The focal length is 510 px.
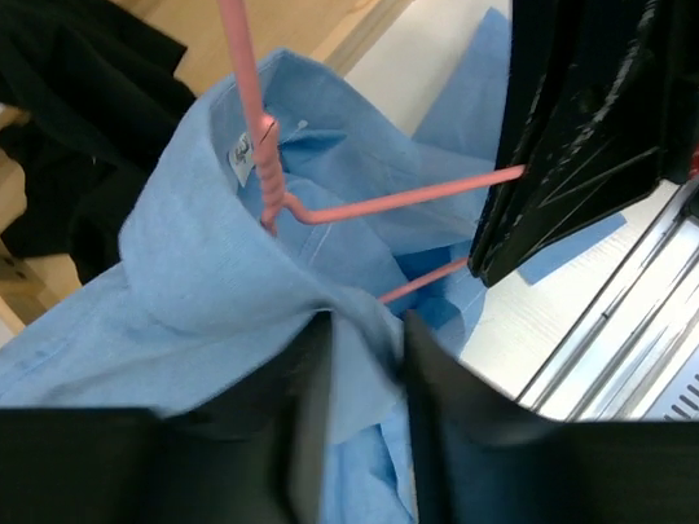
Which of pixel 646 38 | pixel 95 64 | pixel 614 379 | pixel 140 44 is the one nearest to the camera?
pixel 646 38

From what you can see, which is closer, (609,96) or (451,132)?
(609,96)

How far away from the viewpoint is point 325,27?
1.731ft

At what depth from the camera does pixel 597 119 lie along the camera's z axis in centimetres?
16.0

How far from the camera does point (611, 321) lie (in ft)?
1.466

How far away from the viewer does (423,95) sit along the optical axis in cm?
50.3

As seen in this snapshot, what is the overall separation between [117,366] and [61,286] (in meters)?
0.454

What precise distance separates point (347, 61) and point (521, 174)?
36.8 cm

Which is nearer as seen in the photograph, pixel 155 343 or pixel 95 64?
pixel 155 343

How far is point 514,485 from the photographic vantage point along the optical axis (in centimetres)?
4.5

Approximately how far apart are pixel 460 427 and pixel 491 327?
1.363 feet

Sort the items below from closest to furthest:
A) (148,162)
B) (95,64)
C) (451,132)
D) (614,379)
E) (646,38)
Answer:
(646,38) < (95,64) < (148,162) < (614,379) < (451,132)

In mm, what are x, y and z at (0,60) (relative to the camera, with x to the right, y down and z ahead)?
(-118, -68, 171)

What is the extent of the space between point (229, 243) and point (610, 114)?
0.135m

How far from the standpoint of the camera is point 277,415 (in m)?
0.075

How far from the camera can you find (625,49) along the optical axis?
0.144 metres

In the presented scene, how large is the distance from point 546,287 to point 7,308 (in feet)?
1.690

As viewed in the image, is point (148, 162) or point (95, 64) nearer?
point (95, 64)

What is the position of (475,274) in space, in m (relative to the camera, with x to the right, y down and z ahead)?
(0.052, 0.005, 0.206)

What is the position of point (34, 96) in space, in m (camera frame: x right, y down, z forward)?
(-0.115, -0.060, 0.184)

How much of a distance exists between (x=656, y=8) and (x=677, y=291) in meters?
0.381

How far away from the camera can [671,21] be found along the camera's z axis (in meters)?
0.141

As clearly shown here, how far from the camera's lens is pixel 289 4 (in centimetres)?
53.8
